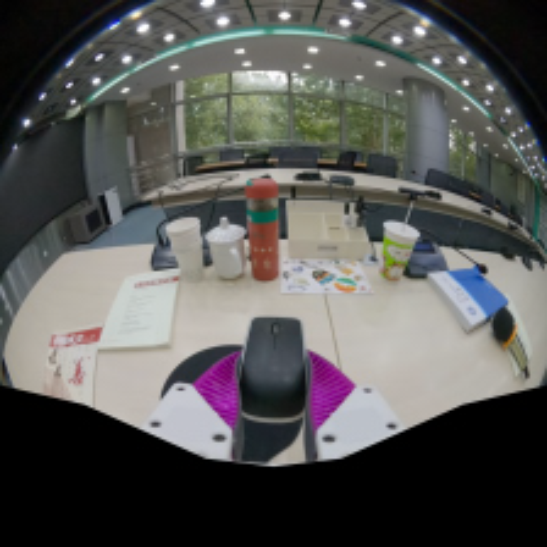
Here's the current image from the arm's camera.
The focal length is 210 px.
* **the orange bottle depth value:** 38.7 centimetres
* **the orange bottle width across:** 5.5 centimetres
